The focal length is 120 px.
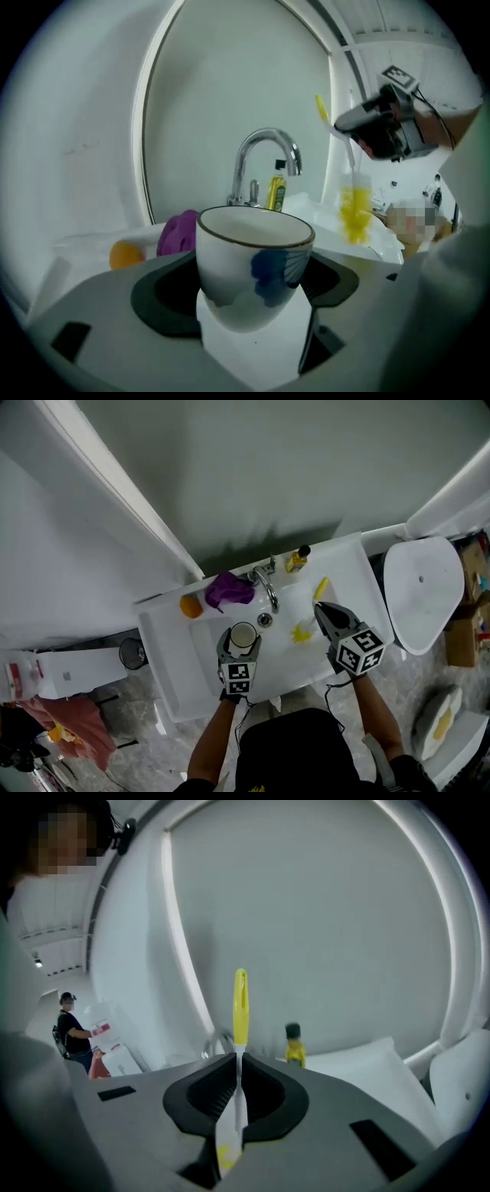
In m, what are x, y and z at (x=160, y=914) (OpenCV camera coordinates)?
(-0.376, -0.374, 0.388)

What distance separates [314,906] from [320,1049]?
0.52m

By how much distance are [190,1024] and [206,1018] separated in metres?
0.09

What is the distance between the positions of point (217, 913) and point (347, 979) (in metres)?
0.52

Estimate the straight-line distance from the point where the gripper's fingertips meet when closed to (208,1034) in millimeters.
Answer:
497

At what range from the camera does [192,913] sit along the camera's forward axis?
16.36 inches

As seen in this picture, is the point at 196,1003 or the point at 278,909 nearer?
the point at 278,909

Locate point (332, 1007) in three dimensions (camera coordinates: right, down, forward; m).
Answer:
(0.305, 0.037, 0.344)

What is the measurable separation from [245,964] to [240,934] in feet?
0.36

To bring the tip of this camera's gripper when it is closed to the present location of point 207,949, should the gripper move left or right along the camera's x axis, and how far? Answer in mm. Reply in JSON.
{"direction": "left", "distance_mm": 142}

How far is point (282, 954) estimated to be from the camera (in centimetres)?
35.8

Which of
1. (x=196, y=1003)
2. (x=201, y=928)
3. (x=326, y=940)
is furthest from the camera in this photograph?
(x=196, y=1003)

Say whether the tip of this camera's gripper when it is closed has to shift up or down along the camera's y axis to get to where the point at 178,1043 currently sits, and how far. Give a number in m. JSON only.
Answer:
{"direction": "down", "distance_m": 0.172}

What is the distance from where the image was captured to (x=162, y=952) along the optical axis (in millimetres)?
401

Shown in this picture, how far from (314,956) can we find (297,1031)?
0.811 feet

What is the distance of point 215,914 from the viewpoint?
0.39 meters

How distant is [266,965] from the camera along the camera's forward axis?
385 millimetres

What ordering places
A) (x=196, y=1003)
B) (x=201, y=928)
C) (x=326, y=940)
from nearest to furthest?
(x=326, y=940), (x=201, y=928), (x=196, y=1003)

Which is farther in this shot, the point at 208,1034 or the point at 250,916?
the point at 208,1034

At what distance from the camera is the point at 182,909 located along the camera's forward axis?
1.396 feet

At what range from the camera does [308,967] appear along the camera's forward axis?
34.1 centimetres

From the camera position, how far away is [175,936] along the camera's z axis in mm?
453

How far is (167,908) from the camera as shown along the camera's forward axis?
1.356 ft

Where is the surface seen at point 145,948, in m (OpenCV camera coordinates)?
(-0.444, -0.216, 0.401)

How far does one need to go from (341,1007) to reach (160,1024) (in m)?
0.78

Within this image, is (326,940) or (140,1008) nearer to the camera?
(326,940)

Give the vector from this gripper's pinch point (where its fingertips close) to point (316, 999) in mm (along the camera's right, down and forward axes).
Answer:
(252, -46, 250)
